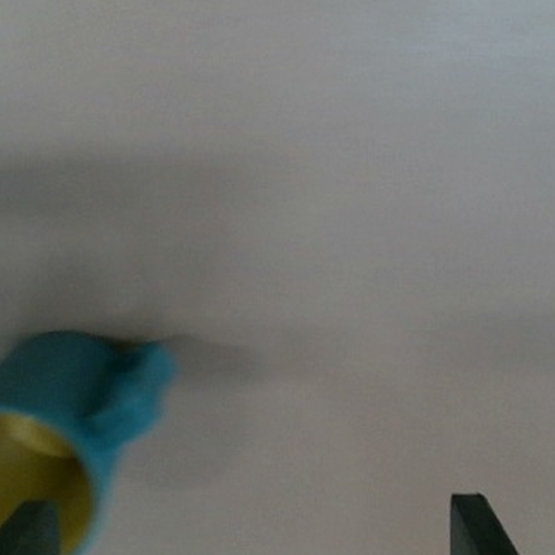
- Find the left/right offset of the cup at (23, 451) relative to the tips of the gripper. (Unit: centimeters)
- left: 12.4 cm
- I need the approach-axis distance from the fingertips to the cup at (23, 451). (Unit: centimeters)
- approx. 15.9 cm
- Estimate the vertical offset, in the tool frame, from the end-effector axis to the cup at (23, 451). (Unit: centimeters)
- down: 5.0 cm
